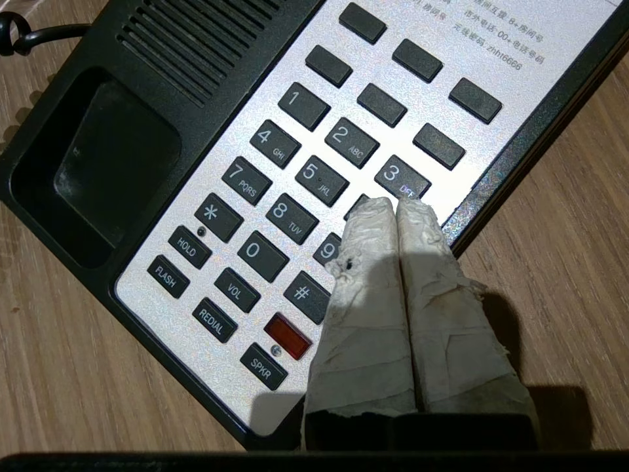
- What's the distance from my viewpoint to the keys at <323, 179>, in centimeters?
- 13.1 cm
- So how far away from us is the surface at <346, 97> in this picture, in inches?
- 5.2 in
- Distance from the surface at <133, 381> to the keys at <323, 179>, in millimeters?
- 119 mm
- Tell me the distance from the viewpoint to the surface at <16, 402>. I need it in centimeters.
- 18.8 cm
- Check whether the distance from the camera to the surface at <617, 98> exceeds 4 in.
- yes
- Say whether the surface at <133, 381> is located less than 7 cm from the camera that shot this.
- no
